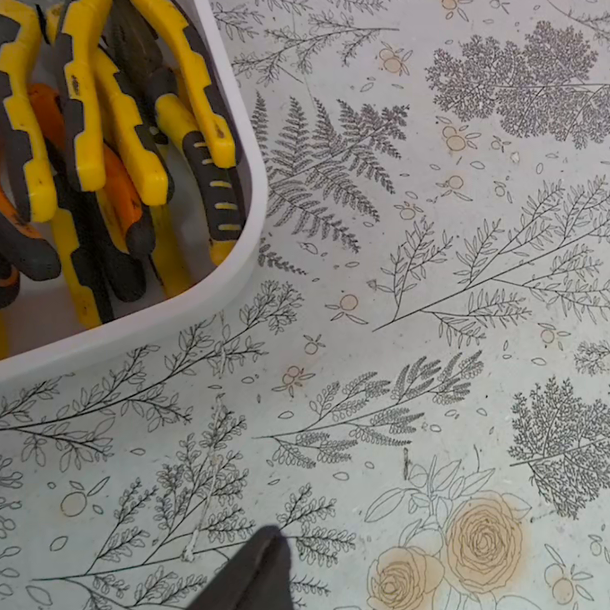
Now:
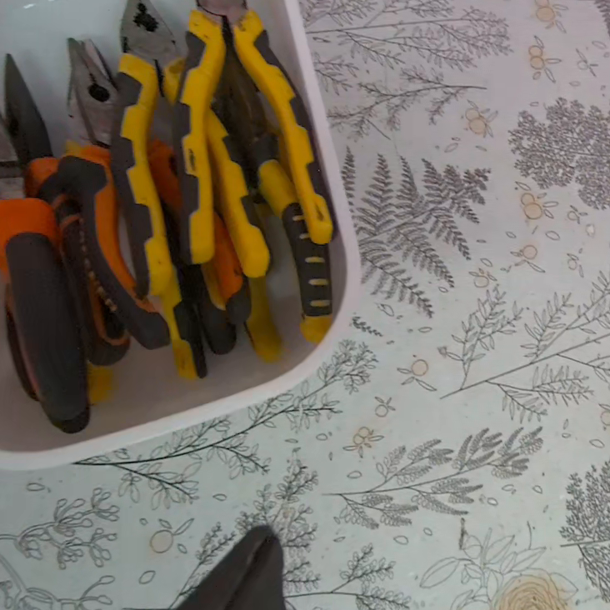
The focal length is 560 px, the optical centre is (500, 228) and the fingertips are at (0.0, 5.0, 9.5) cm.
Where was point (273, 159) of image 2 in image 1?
[171, 93]
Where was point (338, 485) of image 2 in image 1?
[269, 427]
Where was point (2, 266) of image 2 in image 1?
out of view
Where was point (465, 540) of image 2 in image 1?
[409, 470]
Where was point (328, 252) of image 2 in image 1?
[236, 178]
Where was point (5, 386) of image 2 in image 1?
out of view
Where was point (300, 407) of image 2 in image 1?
[222, 351]
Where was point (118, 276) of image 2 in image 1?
out of view
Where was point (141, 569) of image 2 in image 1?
[51, 536]
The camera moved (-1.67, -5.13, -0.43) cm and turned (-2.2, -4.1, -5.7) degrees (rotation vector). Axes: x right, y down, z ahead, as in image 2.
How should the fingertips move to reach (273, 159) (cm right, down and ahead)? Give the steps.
In image 1: (171, 93)
Lens distortion: small
With the camera's turn undone = (171, 93) rotated by (2.2, 4.1, 5.7) degrees = (235, 46)
Parallax in y = 46 - 159 = -113 px
Pixels from centre = 46 - 228 = -182 px
Depth = (focal length × move down - pixels from centre × move ahead) / parallax = (560 × (-5.13) - (-182) × (-0.43)) / (-113) = (-2872.8 - 78.26) / (-113) = -2951.06 / (-113) = 26.1 cm
Right of the camera ≈ -10.6 cm
Down from the camera ≈ -3.0 cm
Offset = (right, down, depth) - fingertips = (-10.6, -3.0, 26.1) - (0.0, 5.0, 9.5) = (-10.6, -8.0, 16.6) cm
If I closed now, would that point be between the fingertips? no
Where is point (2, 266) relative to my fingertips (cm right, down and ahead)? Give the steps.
In image 1: out of view, so can't triangulate
Depth by eye ≈ 22.6 cm
Right of the camera = (x - centre x) × depth / focal length = (2 - 500) × 22.6 / 560 = -20.1 cm
Down from the camera = (y - centre y) × depth / focal length = (266 - 228) × 22.6 / 560 = 1.5 cm
Offset = (right, down, depth) - fingertips = (-20.1, 1.5, 22.6) - (0.0, 5.0, 9.5) = (-20.1, -3.5, 13.1) cm
If I closed now, would that point be between the fingertips? no
